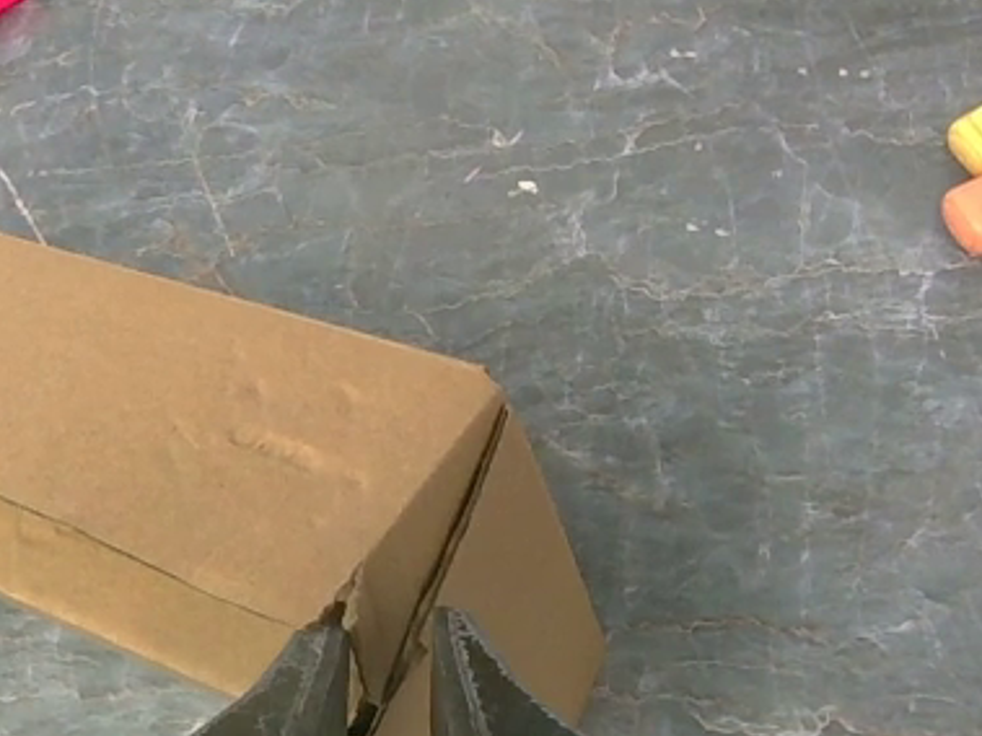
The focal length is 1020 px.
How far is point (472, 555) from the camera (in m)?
0.169
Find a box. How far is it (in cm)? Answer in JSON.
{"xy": [180, 470], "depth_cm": 16.1}
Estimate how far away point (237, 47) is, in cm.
44.6
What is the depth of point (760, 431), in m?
0.329
